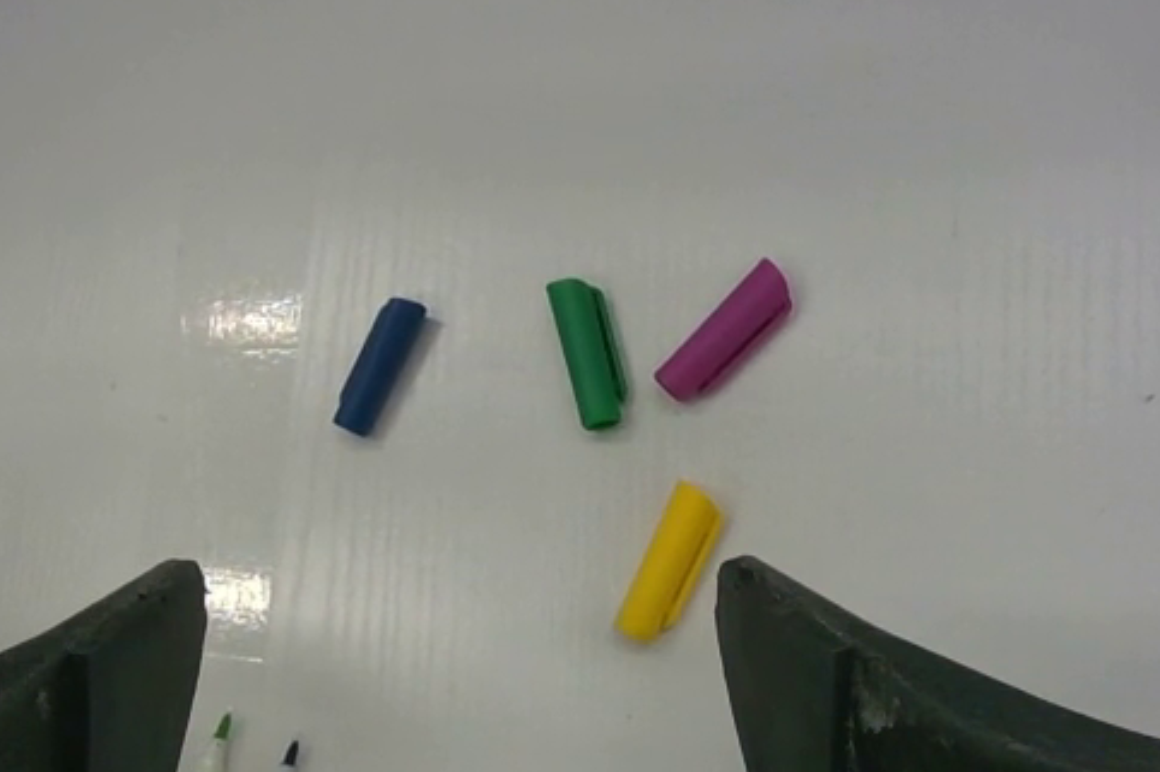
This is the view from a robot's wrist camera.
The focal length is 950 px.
> Suppose a hand passes sideways just in front of the lens, blocking the yellow cap @ (694, 520) later than the blue cap @ (398, 323). From which side, right or left, did it enter?
left
> In a 1x2 grid whose cells are indexed by increasing x, which cell contains the blue cap @ (398, 323), column 0 or column 1?
column 0
